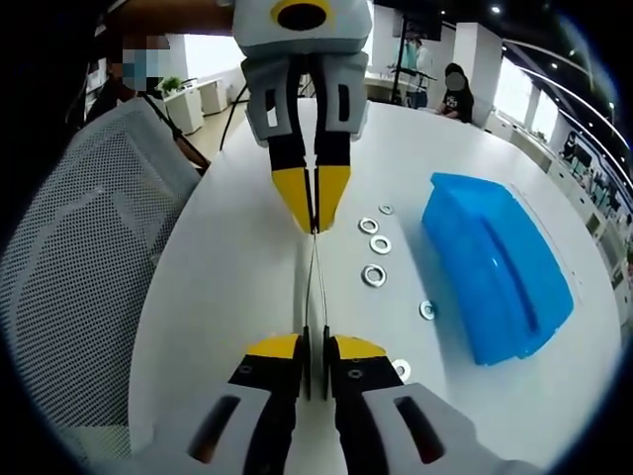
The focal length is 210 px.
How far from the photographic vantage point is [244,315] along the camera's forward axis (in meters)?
0.132

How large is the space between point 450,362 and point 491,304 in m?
0.049

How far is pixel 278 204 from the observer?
0.679 ft

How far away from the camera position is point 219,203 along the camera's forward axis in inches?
8.22

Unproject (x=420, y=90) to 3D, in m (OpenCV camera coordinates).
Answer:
(1.054, -1.565, 1.557)

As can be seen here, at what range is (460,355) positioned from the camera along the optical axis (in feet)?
0.360

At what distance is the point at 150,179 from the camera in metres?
0.176

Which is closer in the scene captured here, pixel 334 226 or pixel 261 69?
pixel 261 69

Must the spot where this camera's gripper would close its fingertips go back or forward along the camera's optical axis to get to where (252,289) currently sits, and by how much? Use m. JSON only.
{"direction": "forward", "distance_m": 0.020}

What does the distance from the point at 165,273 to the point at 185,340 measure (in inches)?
2.68

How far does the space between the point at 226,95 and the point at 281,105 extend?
472.3 cm

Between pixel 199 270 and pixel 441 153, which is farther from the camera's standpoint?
pixel 441 153

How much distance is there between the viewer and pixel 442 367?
106 mm

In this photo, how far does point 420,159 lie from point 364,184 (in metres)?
0.143

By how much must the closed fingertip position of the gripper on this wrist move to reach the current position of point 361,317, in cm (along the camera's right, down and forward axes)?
(2.5, -1.0, 0.9)

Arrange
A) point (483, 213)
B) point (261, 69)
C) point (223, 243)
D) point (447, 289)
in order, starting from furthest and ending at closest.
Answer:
1. point (483, 213)
2. point (223, 243)
3. point (447, 289)
4. point (261, 69)

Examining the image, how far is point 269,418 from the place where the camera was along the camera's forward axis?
0.043m

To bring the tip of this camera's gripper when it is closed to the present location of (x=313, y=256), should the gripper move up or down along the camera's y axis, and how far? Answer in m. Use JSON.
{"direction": "up", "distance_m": 0.050}

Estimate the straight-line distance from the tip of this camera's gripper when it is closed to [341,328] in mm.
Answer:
12

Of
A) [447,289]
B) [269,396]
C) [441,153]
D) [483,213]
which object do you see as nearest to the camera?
[269,396]

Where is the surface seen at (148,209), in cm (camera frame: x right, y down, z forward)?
(-18.8, -3.6, 17.3)

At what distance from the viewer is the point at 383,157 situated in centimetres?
28.5

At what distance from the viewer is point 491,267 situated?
0.101m

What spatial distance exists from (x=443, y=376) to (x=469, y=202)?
0.582ft

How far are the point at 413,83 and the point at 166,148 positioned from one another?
7.482ft

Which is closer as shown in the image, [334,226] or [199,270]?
[199,270]

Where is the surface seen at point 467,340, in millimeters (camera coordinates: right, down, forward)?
(113, 75, 116)
